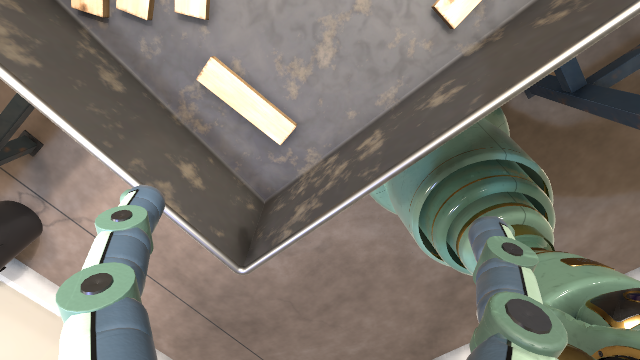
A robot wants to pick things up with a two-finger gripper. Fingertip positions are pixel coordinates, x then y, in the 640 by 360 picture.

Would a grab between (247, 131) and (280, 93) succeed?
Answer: Yes

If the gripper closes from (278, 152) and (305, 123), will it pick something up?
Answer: No

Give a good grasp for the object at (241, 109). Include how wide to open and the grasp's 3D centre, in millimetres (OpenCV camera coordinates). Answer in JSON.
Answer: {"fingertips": [[238, 116], [261, 86]], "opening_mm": 67, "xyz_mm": [-118, -131, 525]}

